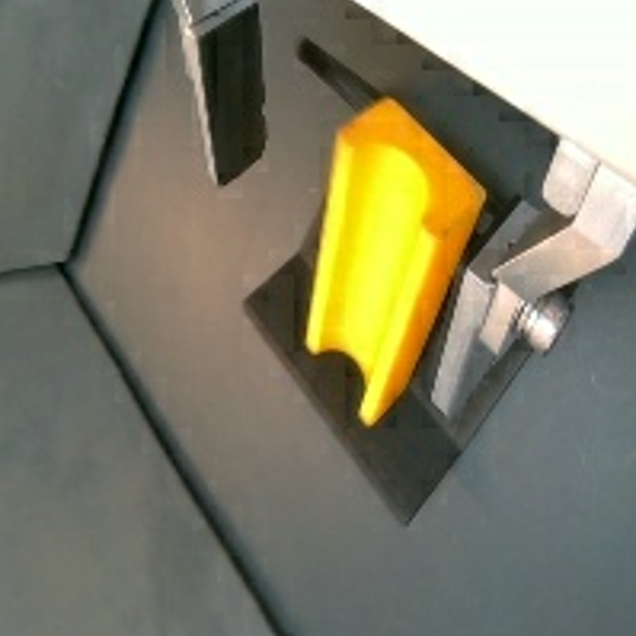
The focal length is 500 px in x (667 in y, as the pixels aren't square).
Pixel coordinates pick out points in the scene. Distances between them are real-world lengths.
As the crow flies, pixel (314,321) to pixel (177,167) is 15 cm.
The camera sees pixel (314,321) at a depth of 24 cm.
A string stretched from pixel (615,423) to pixel (161,337) would measure 28 cm.
In camera coordinates, pixel (615,423) has a depth of 21 cm.
From where the picture was taken, pixel (410,401) is about 25 cm away.
Comparing pixel (177,167) with pixel (433,298), the nearer to the camera is pixel (433,298).
Straight-line distance, pixel (97,126) to pixel (433,298): 28 cm.
